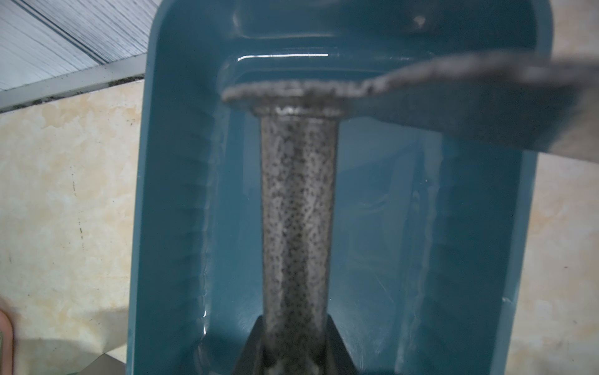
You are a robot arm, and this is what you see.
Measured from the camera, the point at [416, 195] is 7.4 in away.
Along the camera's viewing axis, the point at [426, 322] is 7.1 in out.
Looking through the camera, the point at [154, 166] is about 6.2 in away.
